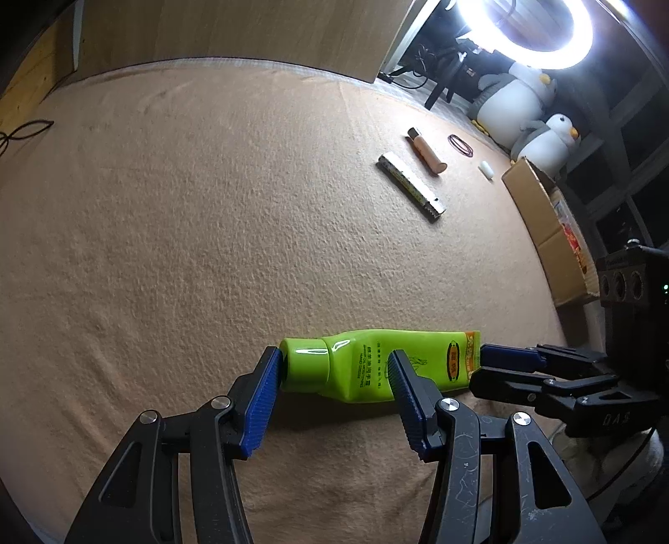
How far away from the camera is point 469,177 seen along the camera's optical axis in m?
0.306

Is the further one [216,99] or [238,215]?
[216,99]

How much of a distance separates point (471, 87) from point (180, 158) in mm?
678

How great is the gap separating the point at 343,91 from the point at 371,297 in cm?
30.5

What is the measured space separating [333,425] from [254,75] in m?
0.389

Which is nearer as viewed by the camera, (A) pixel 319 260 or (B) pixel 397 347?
(B) pixel 397 347

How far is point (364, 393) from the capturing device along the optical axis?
12.7 centimetres

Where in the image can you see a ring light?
(527, 29)

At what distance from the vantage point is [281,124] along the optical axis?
8.37 inches

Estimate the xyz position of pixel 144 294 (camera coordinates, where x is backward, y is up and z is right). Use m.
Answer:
(-0.119, -0.005, -0.111)

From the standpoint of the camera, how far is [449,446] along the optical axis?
5.7cm

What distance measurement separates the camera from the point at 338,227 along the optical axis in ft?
0.606

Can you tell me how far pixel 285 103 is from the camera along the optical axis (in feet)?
0.758

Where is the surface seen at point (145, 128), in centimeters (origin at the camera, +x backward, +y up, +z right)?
(-15.8, 14.8, -17.9)

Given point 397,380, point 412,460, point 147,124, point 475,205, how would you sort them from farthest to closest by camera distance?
point 475,205, point 147,124, point 412,460, point 397,380

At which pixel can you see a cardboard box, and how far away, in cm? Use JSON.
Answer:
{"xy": [551, 234], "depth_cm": 28.3}

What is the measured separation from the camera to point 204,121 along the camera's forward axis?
7.21 inches

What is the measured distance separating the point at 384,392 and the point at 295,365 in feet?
0.177

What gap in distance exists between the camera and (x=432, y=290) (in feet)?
0.638

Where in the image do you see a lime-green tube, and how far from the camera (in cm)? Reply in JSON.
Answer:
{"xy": [376, 364], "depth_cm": 13.3}

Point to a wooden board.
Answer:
(234,29)
